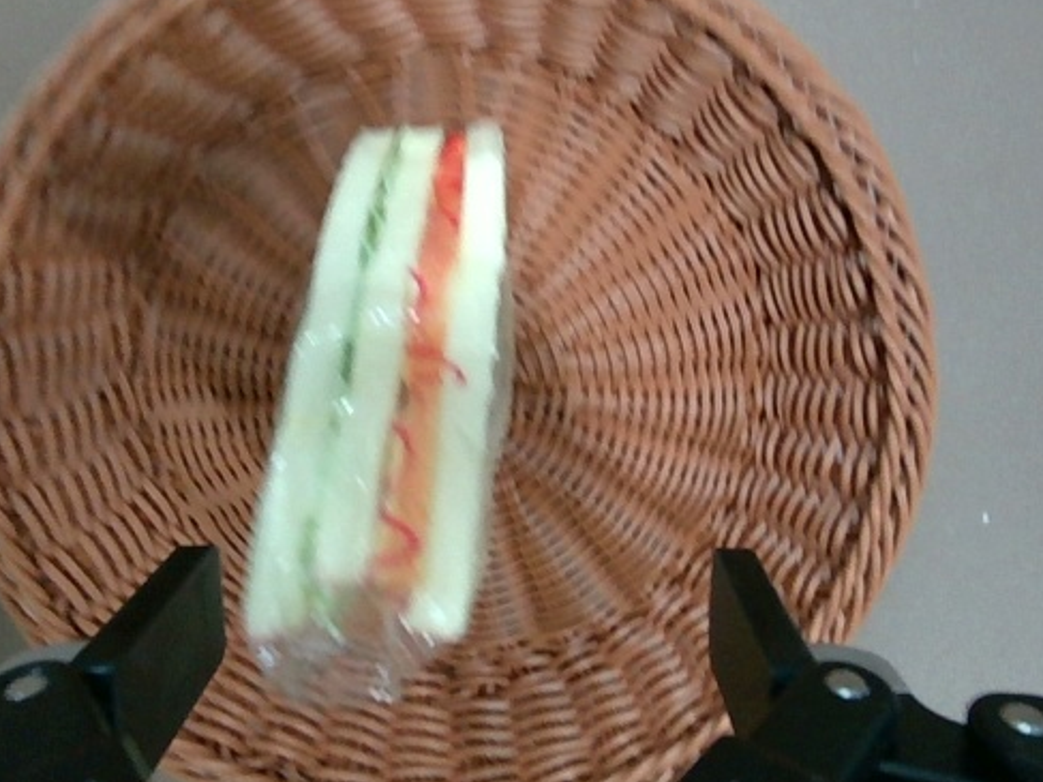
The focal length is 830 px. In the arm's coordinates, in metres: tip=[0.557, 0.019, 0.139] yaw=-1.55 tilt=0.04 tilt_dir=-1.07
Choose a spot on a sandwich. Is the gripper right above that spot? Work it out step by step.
Sandwich: pixel (390, 412)
Going straight down, the gripper lands at: (476, 505)
Gap right in the picture ≈ -0.020 m
Gap up in the picture ≈ 0.019 m
Picture right, in the arm's axes = (cos(yaw), sin(yaw)) = (cos(-1.55), sin(-1.55)) = (0.021, -1.000)
Picture up, in the arm's axes = (-sin(yaw), cos(yaw)) = (1.000, 0.021)
Move = gap right × picture right + gap up × picture up = -0.020 × (0.021, -1.000) + 0.019 × (1.000, 0.021) = (0.019, 0.020) m
Target = tip + move = (0.557, 0.019) + (0.019, 0.020) = (0.576, 0.039) m
Length of the move = √(0.019² + 0.020²) = 0.028 m
Lined up (within 0.02 m)? 0.028 ≥ 0.02, so no
